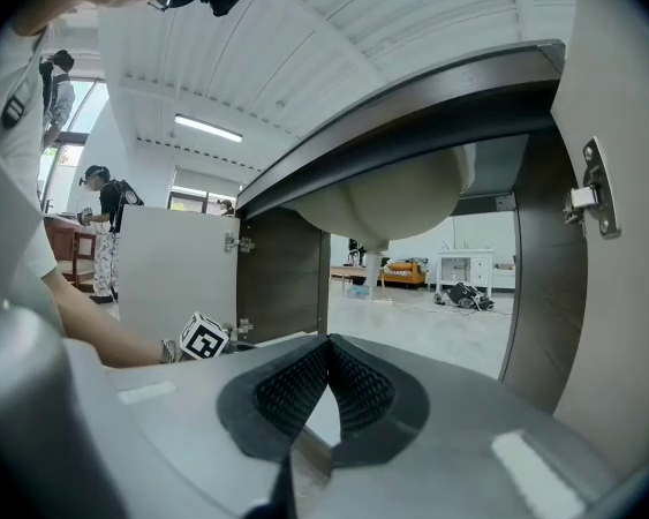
**Let me check the distance from point column 472, row 227 to point column 307, row 89. I need it in m.**
3.92

**Let me check the distance from point column 401, row 283 to point column 294, row 281. I need it in m.**
3.42

**Let me check the distance from point column 487, row 192 to point column 193, row 155. I need it in m.**
5.17

**What is the distance between the camera and point column 401, row 283 (m)?**
3.60

**Is the distance from the camera to point column 307, row 89 greater than the distance to point column 294, row 281?**
yep

**So how far away from us is point column 487, row 192 in this picture (m)?**
0.37

**In this picture, how far from the camera is point column 472, row 227 (m)?**
2.92

